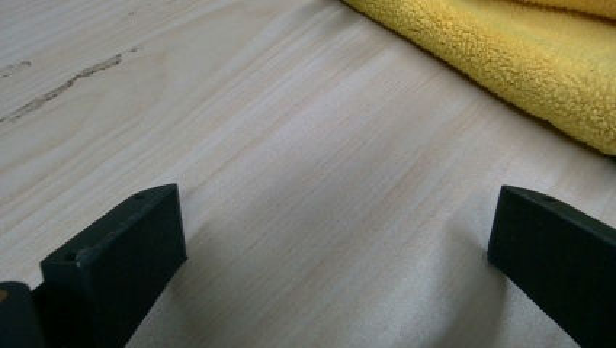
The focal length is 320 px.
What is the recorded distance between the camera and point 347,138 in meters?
0.116

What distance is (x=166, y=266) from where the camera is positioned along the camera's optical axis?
7.6 cm

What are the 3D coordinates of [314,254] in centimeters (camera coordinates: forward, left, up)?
(9.7, -0.2, -2.5)

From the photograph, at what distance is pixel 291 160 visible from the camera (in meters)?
0.112

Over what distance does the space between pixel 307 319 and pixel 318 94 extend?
3.20 inches

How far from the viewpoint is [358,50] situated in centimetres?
13.6

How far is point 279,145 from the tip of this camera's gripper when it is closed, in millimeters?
27

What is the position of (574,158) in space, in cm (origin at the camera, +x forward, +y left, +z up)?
(11.3, -9.6, 0.6)

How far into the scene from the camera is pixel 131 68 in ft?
0.430

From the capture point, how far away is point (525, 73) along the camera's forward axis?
11.6 cm

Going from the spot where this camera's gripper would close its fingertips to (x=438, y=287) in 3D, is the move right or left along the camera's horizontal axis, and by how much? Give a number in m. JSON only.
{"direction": "right", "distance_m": 0.029}

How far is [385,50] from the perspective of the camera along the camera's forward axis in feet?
0.448

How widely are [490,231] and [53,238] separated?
139mm

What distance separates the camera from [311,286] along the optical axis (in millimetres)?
93

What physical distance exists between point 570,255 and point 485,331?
0.036 meters

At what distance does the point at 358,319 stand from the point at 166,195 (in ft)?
0.202

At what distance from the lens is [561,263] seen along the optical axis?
66 millimetres

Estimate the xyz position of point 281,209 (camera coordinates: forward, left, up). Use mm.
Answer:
(104, 9, -12)

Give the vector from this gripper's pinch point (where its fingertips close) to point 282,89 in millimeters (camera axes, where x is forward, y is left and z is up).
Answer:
(13, 20, 42)

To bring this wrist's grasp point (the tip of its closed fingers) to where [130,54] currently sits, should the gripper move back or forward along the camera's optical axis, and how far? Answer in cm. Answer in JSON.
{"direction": "forward", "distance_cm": 2.1}

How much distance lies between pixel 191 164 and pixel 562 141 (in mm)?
136

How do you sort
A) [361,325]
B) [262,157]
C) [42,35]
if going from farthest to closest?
[42,35], [262,157], [361,325]

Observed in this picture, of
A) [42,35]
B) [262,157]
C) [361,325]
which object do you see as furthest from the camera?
[42,35]

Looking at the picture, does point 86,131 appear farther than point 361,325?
Yes

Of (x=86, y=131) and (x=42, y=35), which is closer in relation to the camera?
(x=86, y=131)

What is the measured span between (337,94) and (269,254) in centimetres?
6.7

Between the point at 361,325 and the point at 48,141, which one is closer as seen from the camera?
the point at 361,325
